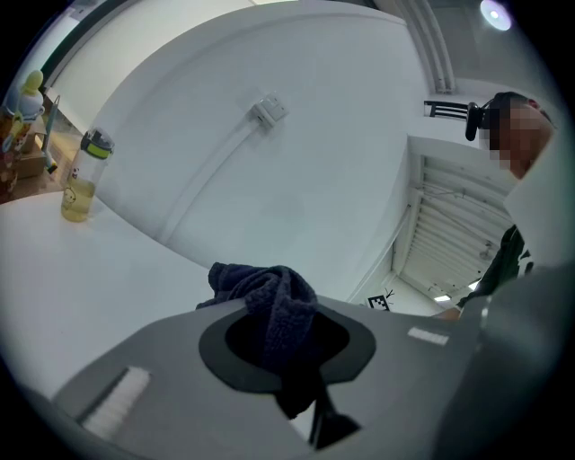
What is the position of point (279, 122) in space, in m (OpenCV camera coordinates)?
(-0.007, -0.344, 0.378)

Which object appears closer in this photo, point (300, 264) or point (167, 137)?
point (167, 137)

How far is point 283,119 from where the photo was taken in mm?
378

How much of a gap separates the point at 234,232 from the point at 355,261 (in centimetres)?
110.6

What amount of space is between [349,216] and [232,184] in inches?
26.45

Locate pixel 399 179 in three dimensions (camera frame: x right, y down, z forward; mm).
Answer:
(1110, -460, 1010)

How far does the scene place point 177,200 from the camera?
1.054 feet

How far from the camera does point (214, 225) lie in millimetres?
406

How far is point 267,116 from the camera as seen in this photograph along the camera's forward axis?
0.327 metres

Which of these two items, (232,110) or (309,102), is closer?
(232,110)

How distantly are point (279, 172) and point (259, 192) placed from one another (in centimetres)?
10.0

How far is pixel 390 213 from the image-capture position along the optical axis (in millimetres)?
1170

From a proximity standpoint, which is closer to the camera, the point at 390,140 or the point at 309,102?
the point at 309,102

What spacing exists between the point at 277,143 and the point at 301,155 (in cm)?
10.7

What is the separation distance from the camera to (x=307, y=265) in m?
0.748

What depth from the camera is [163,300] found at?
7.39 inches

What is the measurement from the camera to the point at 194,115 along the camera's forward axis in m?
0.255

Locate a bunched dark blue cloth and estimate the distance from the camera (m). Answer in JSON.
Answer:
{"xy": [270, 301], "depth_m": 0.080}
